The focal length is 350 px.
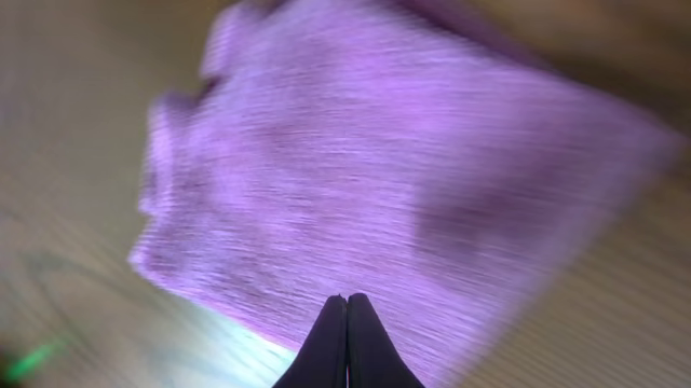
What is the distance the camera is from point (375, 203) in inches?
5.84

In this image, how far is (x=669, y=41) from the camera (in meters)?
0.112

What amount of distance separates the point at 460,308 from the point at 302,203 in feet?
0.271

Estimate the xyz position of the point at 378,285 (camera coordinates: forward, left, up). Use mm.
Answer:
(156, -16, -41)

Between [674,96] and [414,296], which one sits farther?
[414,296]

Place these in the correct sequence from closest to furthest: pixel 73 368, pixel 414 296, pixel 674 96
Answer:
pixel 674 96 → pixel 414 296 → pixel 73 368

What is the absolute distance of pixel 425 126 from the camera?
13.6 centimetres

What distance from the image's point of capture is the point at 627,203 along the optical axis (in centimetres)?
12.7

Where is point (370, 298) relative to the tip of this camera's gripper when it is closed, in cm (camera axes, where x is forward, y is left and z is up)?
(6.4, -1.3, -1.3)

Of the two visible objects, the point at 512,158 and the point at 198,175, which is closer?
the point at 512,158

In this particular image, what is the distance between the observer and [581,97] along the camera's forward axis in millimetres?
120

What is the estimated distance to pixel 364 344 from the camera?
0.216ft

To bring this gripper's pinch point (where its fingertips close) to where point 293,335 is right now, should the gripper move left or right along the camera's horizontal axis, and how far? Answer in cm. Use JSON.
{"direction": "left", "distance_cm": 2.4}

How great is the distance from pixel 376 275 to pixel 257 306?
0.208 ft

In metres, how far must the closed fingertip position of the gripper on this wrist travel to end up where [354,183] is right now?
0.067

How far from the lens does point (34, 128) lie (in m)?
0.208

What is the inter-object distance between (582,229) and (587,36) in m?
0.070

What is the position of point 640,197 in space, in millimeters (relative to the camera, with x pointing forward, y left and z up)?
(126, -108, -2)

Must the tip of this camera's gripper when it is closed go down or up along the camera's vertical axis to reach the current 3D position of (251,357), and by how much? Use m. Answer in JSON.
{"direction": "down", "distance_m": 0.062}

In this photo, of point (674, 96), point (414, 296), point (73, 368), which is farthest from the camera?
point (73, 368)

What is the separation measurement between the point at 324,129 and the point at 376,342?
99 mm

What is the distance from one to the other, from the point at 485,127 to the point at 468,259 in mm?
54

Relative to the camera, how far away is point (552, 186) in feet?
0.428

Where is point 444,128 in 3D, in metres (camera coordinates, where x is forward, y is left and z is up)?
(0.134, -0.039, 0.024)

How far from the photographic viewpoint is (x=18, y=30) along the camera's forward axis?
0.191 m

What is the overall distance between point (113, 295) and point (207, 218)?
11.2cm
